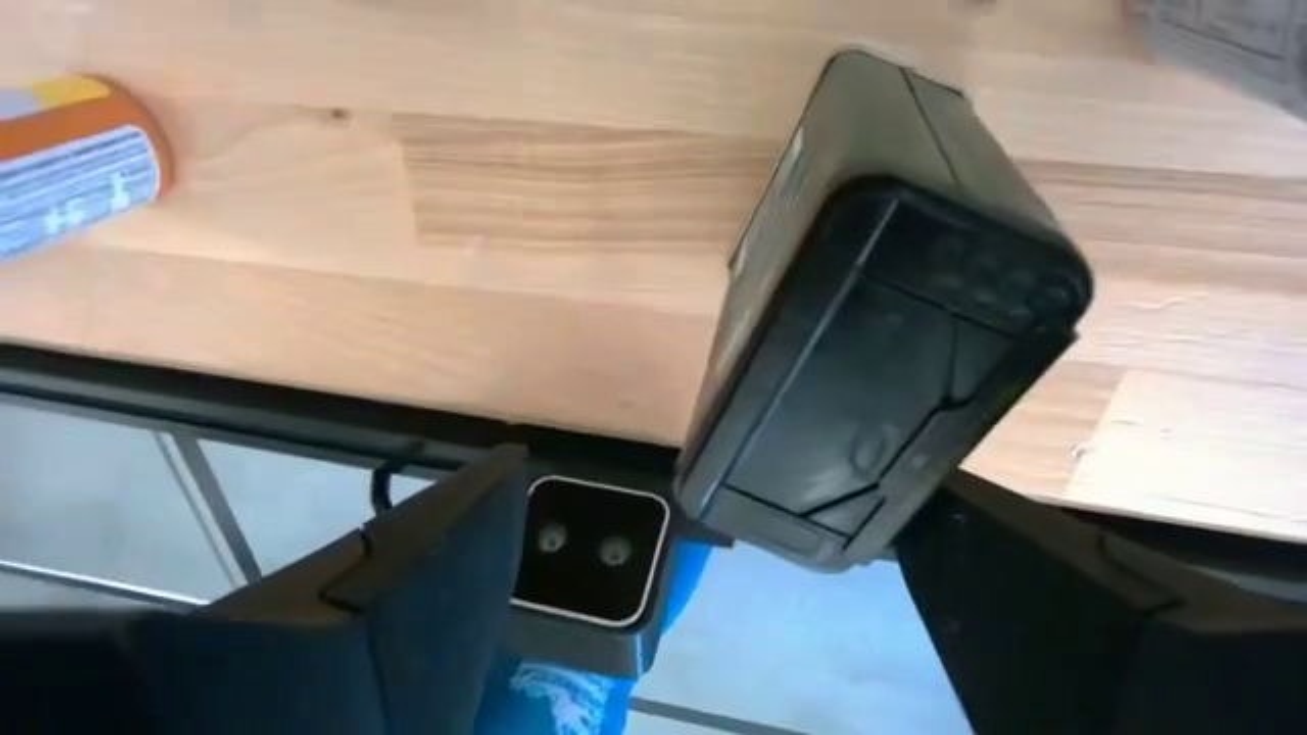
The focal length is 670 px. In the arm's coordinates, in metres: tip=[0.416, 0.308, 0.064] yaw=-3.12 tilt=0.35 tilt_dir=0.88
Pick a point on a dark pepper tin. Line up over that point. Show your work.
Dark pepper tin: pixel (879, 307)
Going straight down, the gripper lands at: (714, 475)
Error right in the image: about 0.018 m
Error up in the image: about 0.041 m
Image right, in the arm's axes = (cos(yaw), sin(yaw)) = (cos(-3.12), sin(-3.12)) = (-1.000, -0.022)
Image up, in the arm's axes = (-sin(yaw), cos(yaw)) = (0.022, -1.000)
Move = error right * image right + error up * image up = 0.018 * (-1.000, -0.022) + 0.041 * (0.022, -1.000) = (-0.017, -0.041) m
Target = tip + move = (0.416, 0.308) + (-0.017, -0.041) = (0.399, 0.267) m
Length of the move = sqrt((-0.017)^2 + (-0.041)^2) = 0.044 m
Lined up before the move (within 0.02 m)? 0.044 >= 0.02, so no
